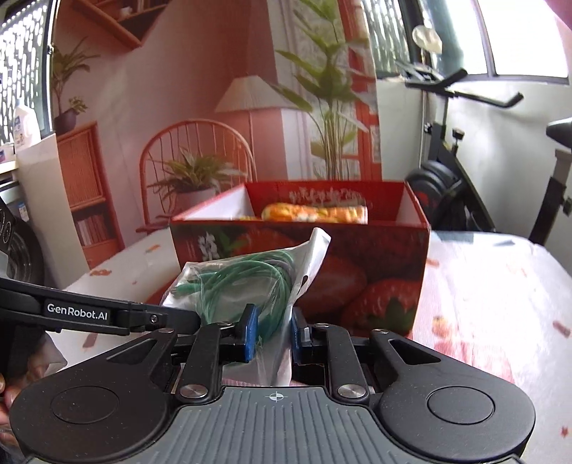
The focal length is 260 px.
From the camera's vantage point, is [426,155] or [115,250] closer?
[115,250]

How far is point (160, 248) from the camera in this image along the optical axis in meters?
0.594

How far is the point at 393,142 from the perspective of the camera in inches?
52.69

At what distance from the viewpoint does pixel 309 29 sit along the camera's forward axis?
0.786 metres

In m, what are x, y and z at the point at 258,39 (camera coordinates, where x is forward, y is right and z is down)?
(0.769, -0.086, -0.689)

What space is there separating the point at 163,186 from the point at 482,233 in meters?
0.990

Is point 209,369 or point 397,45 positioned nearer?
point 209,369

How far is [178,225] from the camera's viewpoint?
0.326 meters

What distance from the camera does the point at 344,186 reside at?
465 mm

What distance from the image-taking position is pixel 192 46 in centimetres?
73.0

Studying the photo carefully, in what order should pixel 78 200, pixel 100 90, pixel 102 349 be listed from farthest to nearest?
pixel 78 200 → pixel 100 90 → pixel 102 349

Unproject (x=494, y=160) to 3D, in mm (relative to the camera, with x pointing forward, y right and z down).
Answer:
(925, 965, -346)

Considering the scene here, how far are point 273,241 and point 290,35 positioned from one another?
885 millimetres

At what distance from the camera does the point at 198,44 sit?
731mm

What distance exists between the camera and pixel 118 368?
5.6 centimetres

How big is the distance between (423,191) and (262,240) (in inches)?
42.45

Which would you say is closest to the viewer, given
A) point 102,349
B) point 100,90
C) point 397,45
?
point 102,349

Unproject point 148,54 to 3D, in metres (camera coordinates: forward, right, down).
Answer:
(0.699, -0.470, -0.642)

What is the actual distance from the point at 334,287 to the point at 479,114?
126.2 centimetres

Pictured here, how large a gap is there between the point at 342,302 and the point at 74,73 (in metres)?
1.150

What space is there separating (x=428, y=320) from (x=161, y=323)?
296 mm

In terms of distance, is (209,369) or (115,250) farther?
(115,250)

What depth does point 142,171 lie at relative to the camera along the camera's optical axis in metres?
0.841
